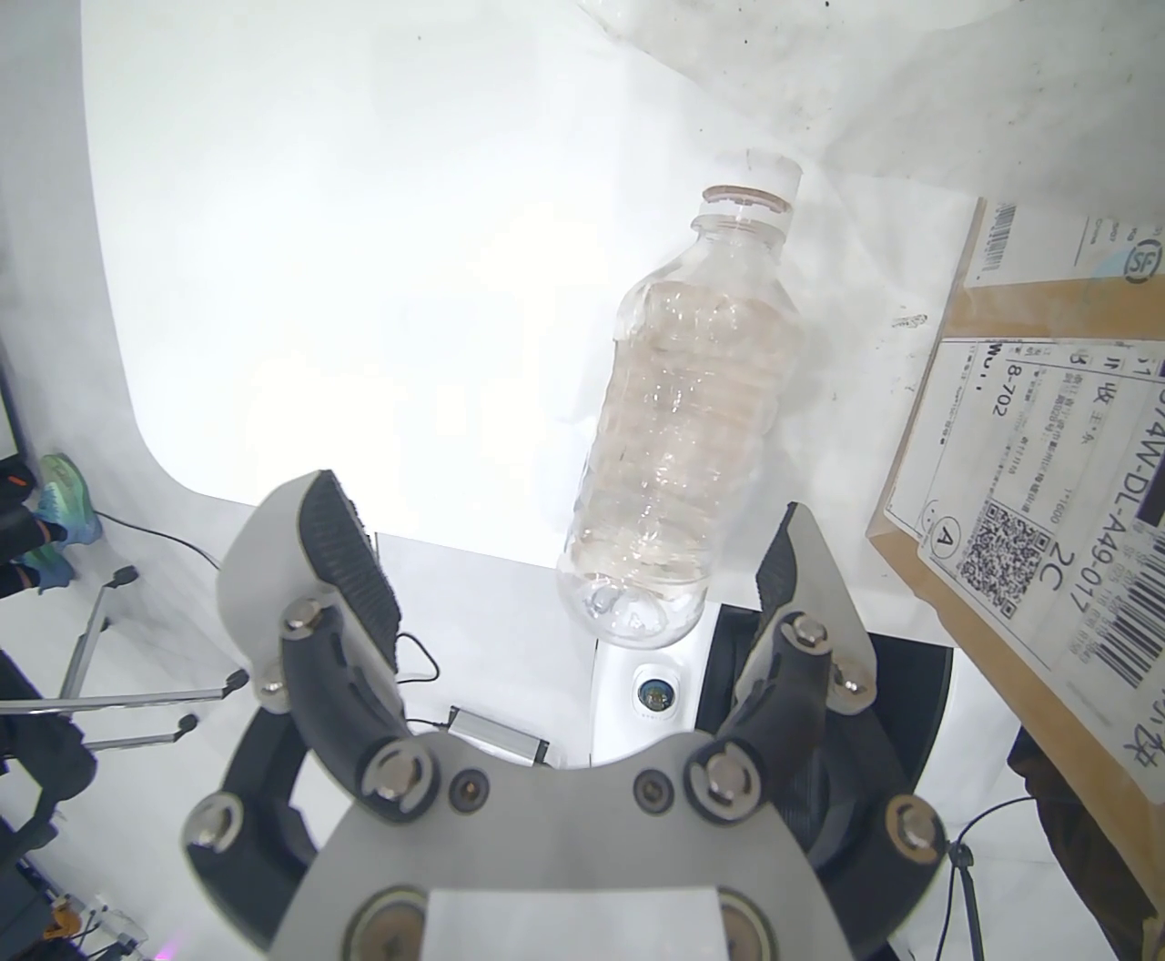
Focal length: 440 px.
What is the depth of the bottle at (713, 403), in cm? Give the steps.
True size ≈ 6.2 cm
Edges: (608, 379), (774, 418)
Size in pixels = √((774 - 608)² + (418 - 379)²) = 171 px
Distance from the camera = focal length · true size / size in pixels = 440 · 6.2 / 171 = 16.0 cm
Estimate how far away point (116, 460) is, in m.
1.126
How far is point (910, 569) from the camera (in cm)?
16.2
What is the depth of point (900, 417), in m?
0.184
